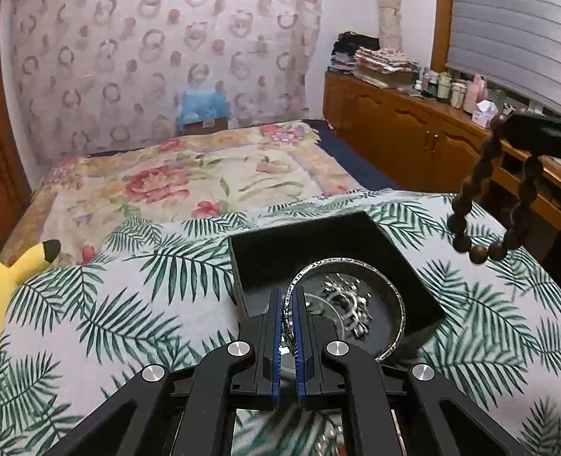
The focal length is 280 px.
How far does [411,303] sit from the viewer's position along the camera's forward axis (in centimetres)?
19.1

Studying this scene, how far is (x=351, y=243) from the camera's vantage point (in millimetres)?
256

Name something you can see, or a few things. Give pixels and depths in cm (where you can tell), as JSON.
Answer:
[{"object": "silver bangle", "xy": [392, 311]}, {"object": "open black box", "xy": [300, 242], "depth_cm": 24.1}]

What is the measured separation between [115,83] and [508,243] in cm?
206.5

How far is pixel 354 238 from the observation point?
0.832ft

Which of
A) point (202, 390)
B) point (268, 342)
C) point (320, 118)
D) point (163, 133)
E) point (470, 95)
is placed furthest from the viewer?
point (320, 118)

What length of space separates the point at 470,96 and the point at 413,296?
151.4cm

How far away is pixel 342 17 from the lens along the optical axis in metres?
1.651

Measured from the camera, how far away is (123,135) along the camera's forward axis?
167.1 centimetres

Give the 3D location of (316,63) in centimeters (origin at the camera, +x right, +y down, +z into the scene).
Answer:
(28.1, -130.4, 188.1)

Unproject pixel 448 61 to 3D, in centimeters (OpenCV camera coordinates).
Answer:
(112.8, -112.7, 134.9)

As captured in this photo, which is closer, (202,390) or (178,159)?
(202,390)

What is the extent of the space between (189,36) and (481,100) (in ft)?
6.035

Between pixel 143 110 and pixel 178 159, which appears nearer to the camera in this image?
pixel 178 159

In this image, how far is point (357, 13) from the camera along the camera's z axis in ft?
5.359

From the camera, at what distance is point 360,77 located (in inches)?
63.70

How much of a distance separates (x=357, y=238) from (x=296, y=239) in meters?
0.060

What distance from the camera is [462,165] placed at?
1087 millimetres
